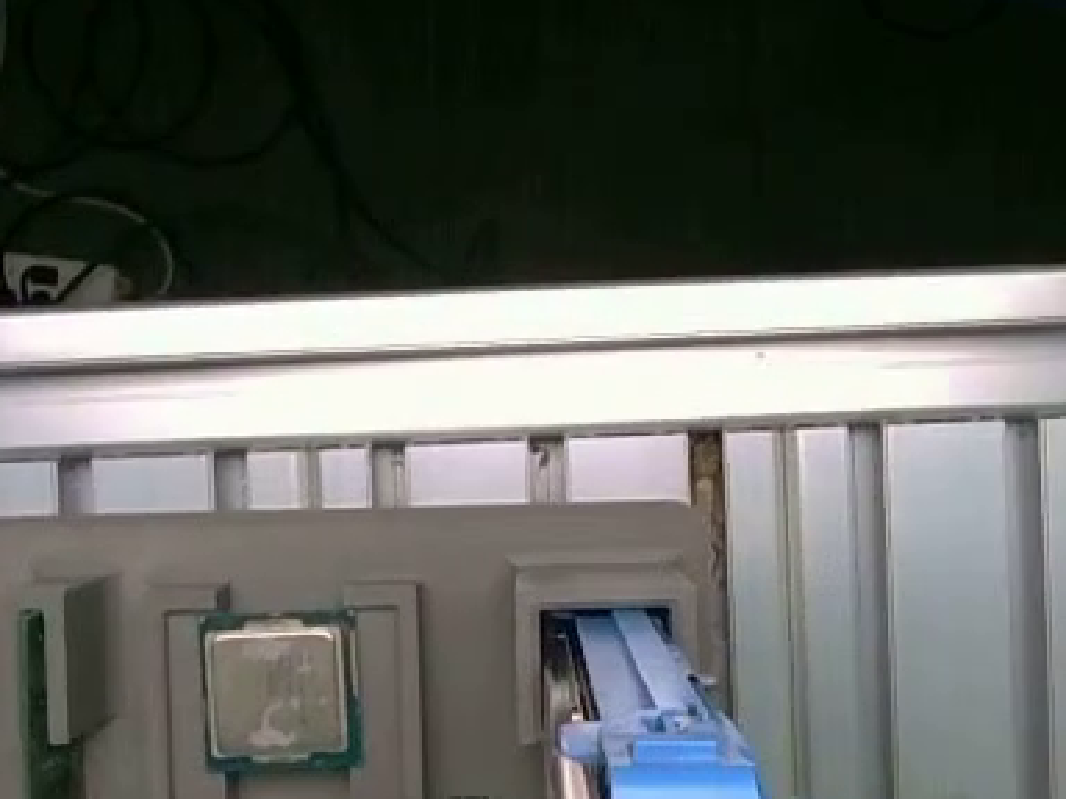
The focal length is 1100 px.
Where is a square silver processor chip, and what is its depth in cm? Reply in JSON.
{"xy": [281, 708], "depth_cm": 25.6}
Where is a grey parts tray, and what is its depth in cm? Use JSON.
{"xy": [442, 592], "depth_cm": 26.7}
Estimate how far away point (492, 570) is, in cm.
26.8
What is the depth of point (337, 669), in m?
0.26
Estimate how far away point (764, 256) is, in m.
1.11
